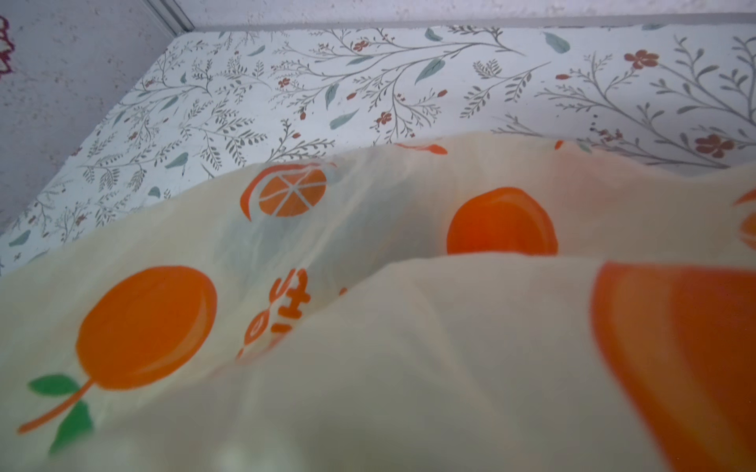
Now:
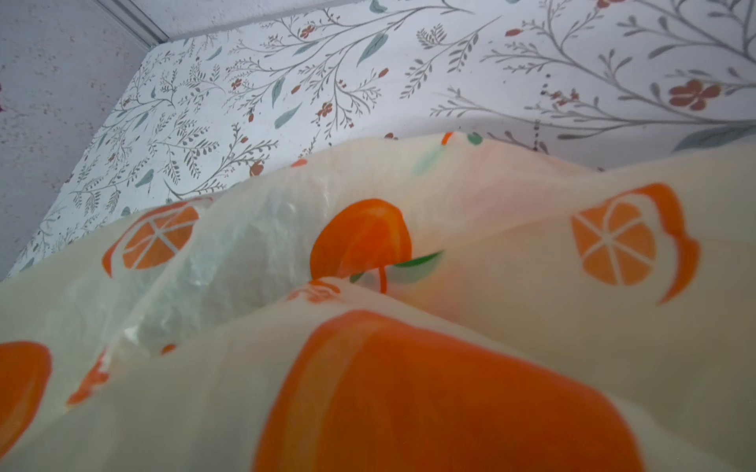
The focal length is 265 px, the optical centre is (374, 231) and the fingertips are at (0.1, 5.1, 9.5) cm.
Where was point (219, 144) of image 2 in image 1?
[267, 136]
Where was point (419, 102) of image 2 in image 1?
[479, 123]
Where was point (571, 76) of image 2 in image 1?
[615, 119]
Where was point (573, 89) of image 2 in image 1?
[617, 129]
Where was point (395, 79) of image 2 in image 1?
[454, 100]
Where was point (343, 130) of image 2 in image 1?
[404, 138]
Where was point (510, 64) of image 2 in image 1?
[562, 102]
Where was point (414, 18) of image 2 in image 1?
[470, 51]
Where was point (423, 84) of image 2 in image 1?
[481, 108]
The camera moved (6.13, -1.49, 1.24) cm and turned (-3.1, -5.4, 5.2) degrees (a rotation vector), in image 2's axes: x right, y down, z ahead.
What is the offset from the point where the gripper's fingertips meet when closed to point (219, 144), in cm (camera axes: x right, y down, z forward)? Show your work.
Same point in image 1: (267, 136)
Lens distortion: small
Without the rotation = (267, 136) rotated by (3.1, 5.4, -5.2) degrees = (285, 132)
Shift in x = 285 - 219 = 66 px
Pixels from centre = 285 - 374 = -89 px
Depth = (focal length · move right - pixels from centre · move ahead) / shift = (265 · 6.13 - (-89) · 1.24) / 66 = (1624.45 - (-110.36)) / 66 = 1734.81 / 66 = 26.3 cm
Right of the camera ≈ -15.5 cm
Down from the camera ≈ -8.0 cm
Offset = (right, down, depth) - fingertips = (-15.5, -8.0, 26.3) - (0.1, 5.1, 9.5) = (-15.6, -13.1, 16.8) cm
Would closing now pinch that exact spot? no
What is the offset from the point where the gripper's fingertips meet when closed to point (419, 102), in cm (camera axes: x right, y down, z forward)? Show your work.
Same point in image 1: (479, 123)
Lens distortion: small
Without the rotation = (479, 123) rotated by (3.1, 5.4, -5.2) degrees = (500, 90)
Shift in x = 500 - 419 = 81 px
Pixels from centre = 500 - 374 = 126 px
Depth = (focal length · move right - pixels from centre · move ahead) / shift = (265 · 6.13 - 126 · 1.24) / 81 = (1624.45 - 156.24) / 81 = 1468.21 / 81 = 18.1 cm
Right of the camera ≈ 3.0 cm
Down from the camera ≈ -8.2 cm
Offset = (right, down, depth) - fingertips = (3.0, -8.2, 18.1) - (0.1, 5.1, 9.5) = (2.9, -13.3, 8.6) cm
Would closing now pinch that exact spot? no
